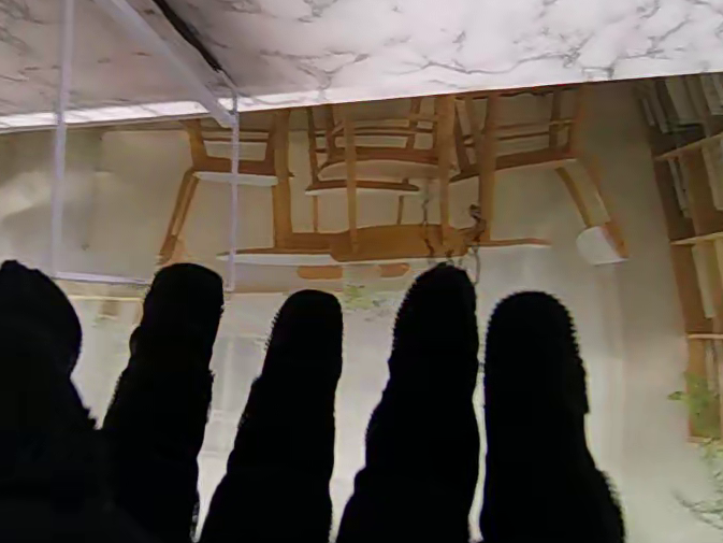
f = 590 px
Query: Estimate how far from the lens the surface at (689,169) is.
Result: 78.8 centimeters
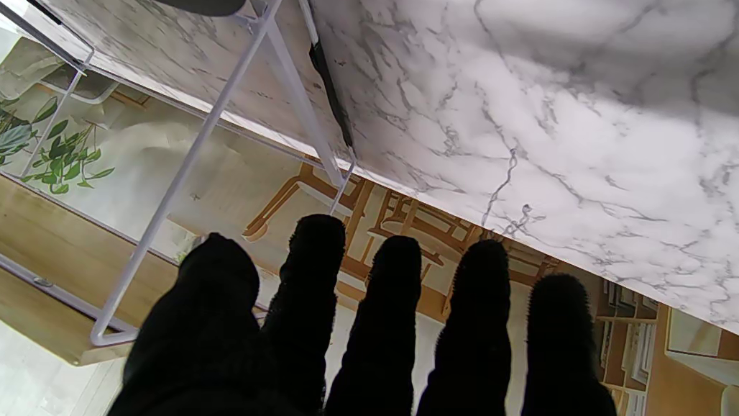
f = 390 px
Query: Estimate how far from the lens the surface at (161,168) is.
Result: 74.9 centimeters
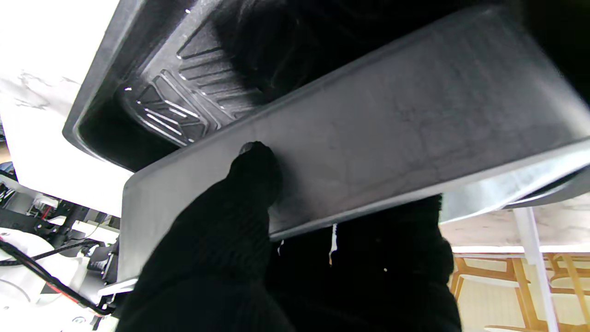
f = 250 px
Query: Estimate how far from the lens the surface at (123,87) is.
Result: 23.5 centimeters
